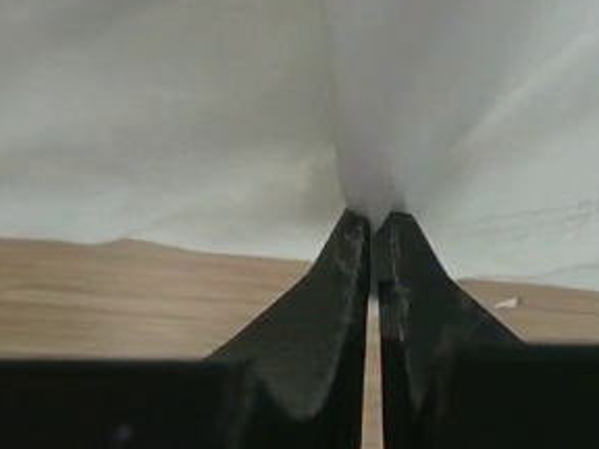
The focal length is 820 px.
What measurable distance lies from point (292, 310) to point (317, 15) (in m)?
0.07

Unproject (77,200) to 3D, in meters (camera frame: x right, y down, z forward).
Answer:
(-0.044, -0.005, 0.170)

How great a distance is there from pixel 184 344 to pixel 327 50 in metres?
0.10

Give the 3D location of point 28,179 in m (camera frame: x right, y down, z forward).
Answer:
(-0.052, -0.009, 0.165)

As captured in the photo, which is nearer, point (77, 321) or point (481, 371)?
point (481, 371)

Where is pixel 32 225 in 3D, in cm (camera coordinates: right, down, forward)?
(-5.4, 0.0, 17.3)

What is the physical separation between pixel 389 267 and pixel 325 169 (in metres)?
0.06

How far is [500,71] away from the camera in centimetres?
14.9

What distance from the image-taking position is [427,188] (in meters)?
0.16

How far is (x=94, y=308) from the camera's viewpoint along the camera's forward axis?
0.20 meters

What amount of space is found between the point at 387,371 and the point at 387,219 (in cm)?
6.3

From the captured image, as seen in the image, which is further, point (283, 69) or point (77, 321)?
point (77, 321)

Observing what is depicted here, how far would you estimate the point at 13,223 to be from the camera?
17.2cm

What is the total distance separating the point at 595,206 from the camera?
17.6 centimetres

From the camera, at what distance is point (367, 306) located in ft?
0.35

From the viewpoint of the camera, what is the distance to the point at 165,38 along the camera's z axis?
5.78 inches

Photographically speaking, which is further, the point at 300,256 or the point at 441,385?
the point at 300,256

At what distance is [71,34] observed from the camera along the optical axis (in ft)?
0.45

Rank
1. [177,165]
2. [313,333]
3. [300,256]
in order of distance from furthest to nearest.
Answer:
[300,256]
[177,165]
[313,333]

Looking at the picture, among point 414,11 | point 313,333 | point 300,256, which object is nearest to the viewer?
point 313,333

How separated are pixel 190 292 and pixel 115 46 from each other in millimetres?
73

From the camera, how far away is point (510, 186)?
0.551 ft

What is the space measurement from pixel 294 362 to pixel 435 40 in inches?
3.20
